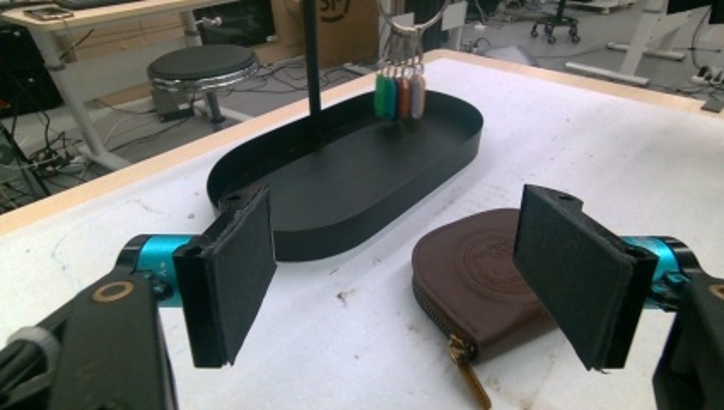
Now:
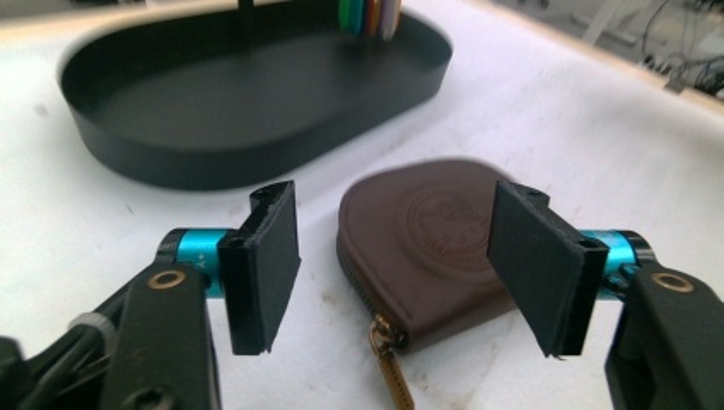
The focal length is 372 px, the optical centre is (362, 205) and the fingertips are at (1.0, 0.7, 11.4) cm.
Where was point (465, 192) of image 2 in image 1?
[508, 234]
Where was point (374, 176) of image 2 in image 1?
[435, 232]
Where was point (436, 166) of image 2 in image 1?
[483, 217]
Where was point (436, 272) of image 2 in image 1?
[492, 298]
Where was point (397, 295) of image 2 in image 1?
[464, 317]
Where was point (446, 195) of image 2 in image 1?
[493, 239]
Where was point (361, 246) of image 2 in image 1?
[431, 285]
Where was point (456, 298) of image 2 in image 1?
[512, 315]
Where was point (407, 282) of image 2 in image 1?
[470, 307]
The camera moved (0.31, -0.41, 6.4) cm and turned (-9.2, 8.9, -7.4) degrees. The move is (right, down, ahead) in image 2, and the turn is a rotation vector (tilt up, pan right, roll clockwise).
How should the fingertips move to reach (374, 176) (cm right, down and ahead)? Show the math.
Match in image 1: (435, 232)
Lens distortion: small
Without the rotation = (435, 232) rotated by (9.2, -8.9, 7.4) degrees = (376, 178)
Shift in x = 376 − 374 = 2 px, too small to triangulate
Depth by eye ≈ 19.0 cm
Right of the camera = (x − centre x) × depth / focal length = (374 − 362) × 19.0 / 372 = 0.6 cm
Down from the camera = (y − centre y) × depth / focal length = (176 − 205) × 19.0 / 372 = -1.5 cm
Offset = (right, down, depth) − fingertips = (0.6, -1.5, 19.0) − (1.0, 0.7, 11.4) = (-0.4, -2.2, 7.6) cm
Would the fingertips close on that exact spot? no
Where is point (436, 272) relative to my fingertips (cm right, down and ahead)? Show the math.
Match in image 1: (492, 298)
Lens distortion: small
Without the rotation = (492, 298) rotated by (9.2, -8.9, 7.4) degrees = (419, 245)
Shift in y = 245 − 272 = -27 px
Pixels from centre = 245 − 205 = 40 px
Depth = (focal length × move down − pixels from centre × move ahead) / shift = (372 × (-0.41) − 40 × 6.4) / (-27) = (-152.52 − 256) / (-27) = -408.52 / (-27) = 15.1 cm
Right of the camera = (x − centre x) × depth / focal length = (436 − 362) × 15.1 / 372 = 3.0 cm
Down from the camera = (y − centre y) × depth / focal length = (272 − 205) × 15.1 / 372 = 2.7 cm
Offset = (right, down, depth) − fingertips = (3.0, 2.7, 15.1) − (1.0, 0.7, 11.4) = (2.0, 2.0, 3.7) cm
Would the fingertips close on that exact spot? no
